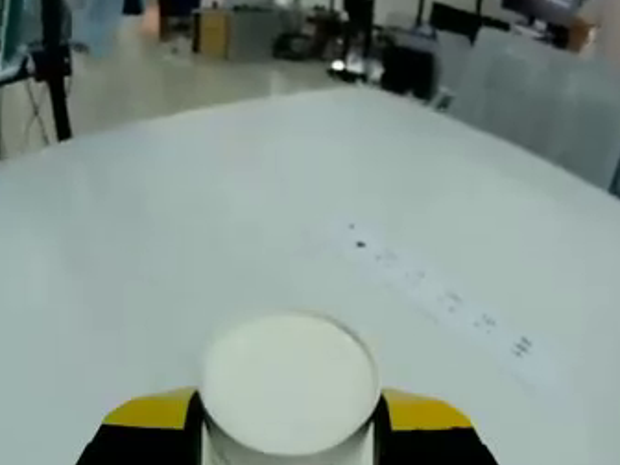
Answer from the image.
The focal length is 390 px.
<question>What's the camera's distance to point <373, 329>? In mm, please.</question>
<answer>317</answer>
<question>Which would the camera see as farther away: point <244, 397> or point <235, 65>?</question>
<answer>point <235, 65></answer>
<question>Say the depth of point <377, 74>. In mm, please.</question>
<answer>4499</answer>
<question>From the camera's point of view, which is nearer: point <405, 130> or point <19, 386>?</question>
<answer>point <19, 386></answer>
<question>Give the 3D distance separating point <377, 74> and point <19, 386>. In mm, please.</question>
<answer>4868</answer>
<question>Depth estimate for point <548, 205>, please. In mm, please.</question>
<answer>560</answer>
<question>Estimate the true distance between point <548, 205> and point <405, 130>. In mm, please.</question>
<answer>334</answer>
